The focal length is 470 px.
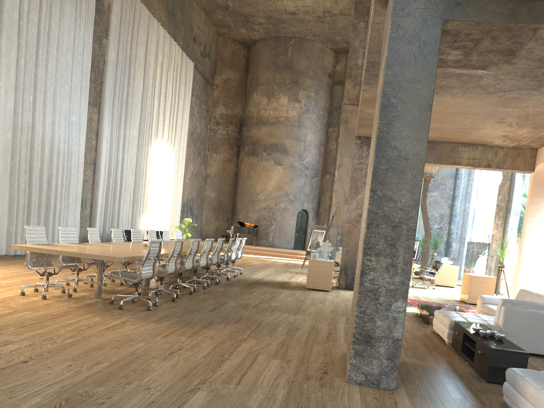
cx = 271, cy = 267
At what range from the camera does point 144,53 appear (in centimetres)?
1685

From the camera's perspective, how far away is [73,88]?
12.9 metres

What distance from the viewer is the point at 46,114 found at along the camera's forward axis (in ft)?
38.9

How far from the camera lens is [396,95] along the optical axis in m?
4.09

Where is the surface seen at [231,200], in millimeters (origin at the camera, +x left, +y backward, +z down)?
(2385, -27397, -3939)

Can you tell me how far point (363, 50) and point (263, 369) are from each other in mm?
17045

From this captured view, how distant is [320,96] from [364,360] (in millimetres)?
23727

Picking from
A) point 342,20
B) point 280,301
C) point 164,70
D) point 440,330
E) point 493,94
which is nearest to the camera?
point 440,330

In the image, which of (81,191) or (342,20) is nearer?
(81,191)

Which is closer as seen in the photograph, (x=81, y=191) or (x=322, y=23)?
(x=81, y=191)

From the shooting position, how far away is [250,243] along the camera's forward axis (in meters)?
26.0

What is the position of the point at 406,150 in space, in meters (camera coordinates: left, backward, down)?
(-1.18, -4.11, -1.03)

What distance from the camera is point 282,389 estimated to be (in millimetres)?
3955

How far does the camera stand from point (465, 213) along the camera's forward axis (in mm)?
27314

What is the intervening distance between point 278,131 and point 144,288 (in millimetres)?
19218

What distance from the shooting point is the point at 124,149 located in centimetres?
1612

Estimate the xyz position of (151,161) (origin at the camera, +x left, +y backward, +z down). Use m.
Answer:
(4.79, -18.50, -4.20)

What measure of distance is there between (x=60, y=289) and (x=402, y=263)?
5.85 meters

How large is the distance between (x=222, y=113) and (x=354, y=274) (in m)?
17.5

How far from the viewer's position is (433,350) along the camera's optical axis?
600 cm

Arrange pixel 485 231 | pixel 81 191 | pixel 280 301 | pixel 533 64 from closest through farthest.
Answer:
1. pixel 533 64
2. pixel 280 301
3. pixel 81 191
4. pixel 485 231

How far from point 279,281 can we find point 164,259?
476 centimetres

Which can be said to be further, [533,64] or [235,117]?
[235,117]
